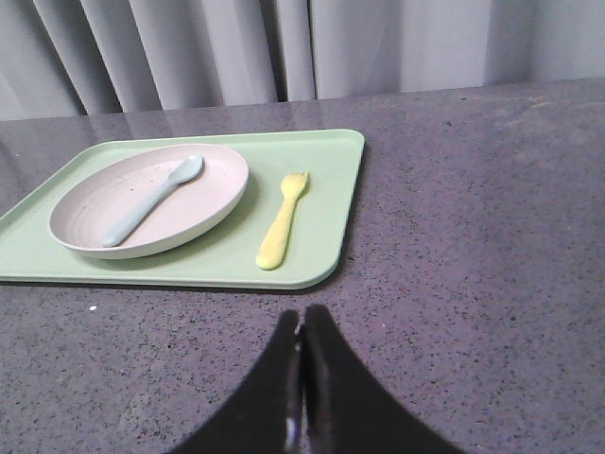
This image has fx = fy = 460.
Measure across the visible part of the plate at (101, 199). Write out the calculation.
Physical size ~ 18.9 cm
Edge pixels: (52, 235), (248, 170)
Size in pixels = sqrt((248 - 52)**2 + (235 - 170)**2) = 206 px
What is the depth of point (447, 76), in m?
0.642
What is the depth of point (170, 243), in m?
0.397
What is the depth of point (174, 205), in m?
0.474
